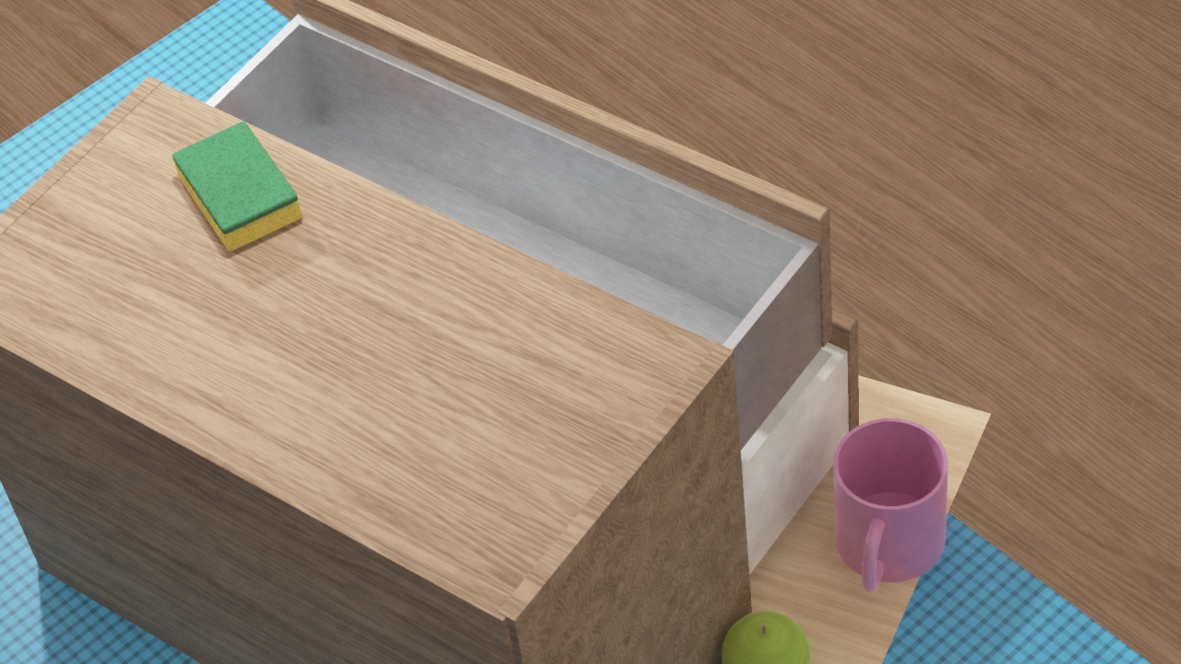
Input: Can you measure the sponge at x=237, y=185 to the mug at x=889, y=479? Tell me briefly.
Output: My estimate is 0.55 metres.
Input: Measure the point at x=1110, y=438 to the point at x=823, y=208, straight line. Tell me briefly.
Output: Just about 1.08 metres.
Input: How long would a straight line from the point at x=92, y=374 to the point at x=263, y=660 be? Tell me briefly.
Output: It's about 0.27 metres.
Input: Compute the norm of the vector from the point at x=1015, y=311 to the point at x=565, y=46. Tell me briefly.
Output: 0.69 metres
